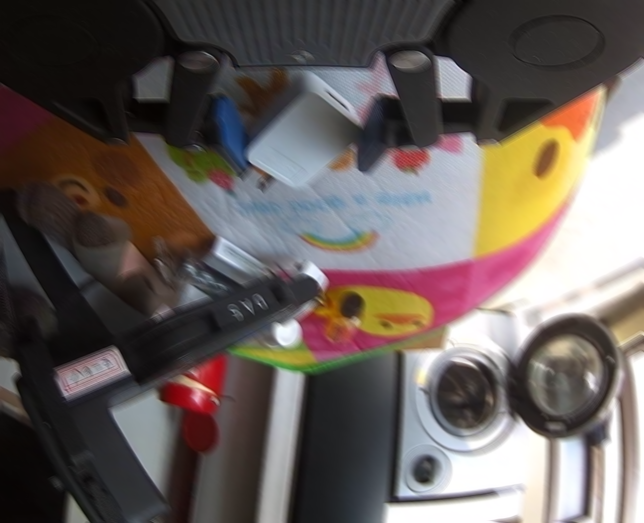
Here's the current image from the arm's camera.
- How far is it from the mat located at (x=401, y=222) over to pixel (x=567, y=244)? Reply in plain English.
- Around 1202 millimeters.
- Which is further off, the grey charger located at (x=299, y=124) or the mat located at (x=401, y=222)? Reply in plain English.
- The mat, I'd say.
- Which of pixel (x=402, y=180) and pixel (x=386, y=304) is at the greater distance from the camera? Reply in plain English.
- Pixel (x=386, y=304) is the more distant one.
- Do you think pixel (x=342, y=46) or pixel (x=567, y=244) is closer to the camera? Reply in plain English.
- It looks like pixel (x=342, y=46) is nearer.
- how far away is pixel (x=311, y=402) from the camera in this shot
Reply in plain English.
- Somewhere near 1236 millimeters.
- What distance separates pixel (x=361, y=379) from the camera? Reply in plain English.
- 1302 millimeters.
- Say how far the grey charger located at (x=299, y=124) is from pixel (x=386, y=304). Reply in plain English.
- 241 millimeters or so.
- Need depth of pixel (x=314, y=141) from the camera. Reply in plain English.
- It's about 139 millimeters away.
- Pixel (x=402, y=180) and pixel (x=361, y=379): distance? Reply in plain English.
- Looks like 1212 millimeters.
